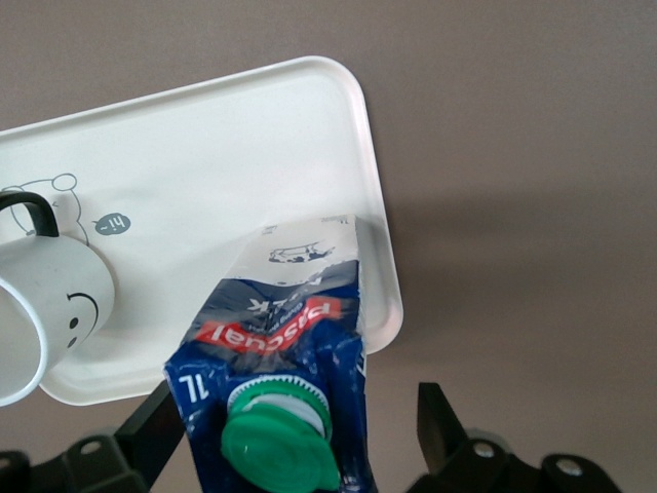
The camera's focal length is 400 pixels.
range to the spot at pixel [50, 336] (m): 0.24
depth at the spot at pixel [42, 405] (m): 0.35
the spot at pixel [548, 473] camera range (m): 0.09
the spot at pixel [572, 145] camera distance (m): 0.28
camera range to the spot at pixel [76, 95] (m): 0.28
